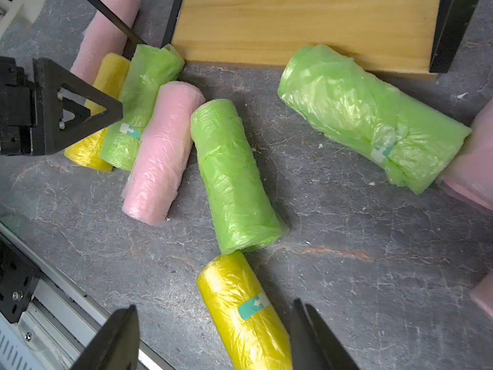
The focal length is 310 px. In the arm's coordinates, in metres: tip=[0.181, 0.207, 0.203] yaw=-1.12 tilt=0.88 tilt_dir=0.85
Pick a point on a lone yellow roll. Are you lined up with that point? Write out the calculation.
Lone yellow roll: pixel (234, 296)
Where the gripper would land if it went straight down: (309, 292)
Error right in the image ≈ -0.051 m
Error up in the image ≈ -0.003 m
Image right, in the arm's axes = (cos(yaw), sin(yaw)) = (cos(-1.12), sin(-1.12)) = (0.436, -0.900)
Image up, in the arm's axes = (-sin(yaw), cos(yaw)) = (0.900, 0.436)
Move = error right × image right + error up × image up = -0.051 × (0.436, -0.900) + (-0.003) × (0.900, 0.436) = (-0.025, 0.045) m
New position = tip + move = (0.181, 0.207) + (-0.025, 0.045) = (0.156, 0.252) m
Length of the move = √((-0.025)² + 0.045²) = 0.051 m
Lined up (within 0.02 m)? 0.051 ≥ 0.02, so no
